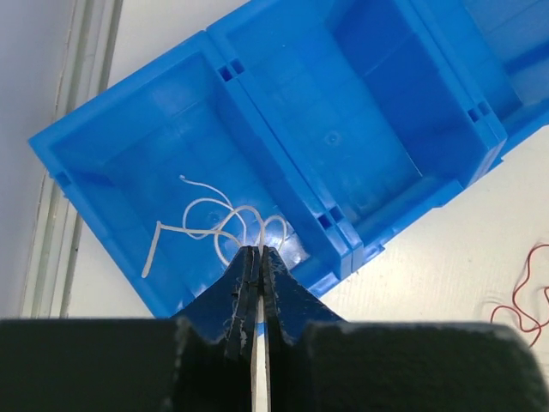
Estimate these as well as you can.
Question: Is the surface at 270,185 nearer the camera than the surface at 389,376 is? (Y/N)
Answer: N

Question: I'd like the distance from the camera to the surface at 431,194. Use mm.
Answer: 361

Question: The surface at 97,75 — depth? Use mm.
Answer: 381

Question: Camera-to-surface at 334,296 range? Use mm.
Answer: 399

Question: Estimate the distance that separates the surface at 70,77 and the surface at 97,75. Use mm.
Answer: 33

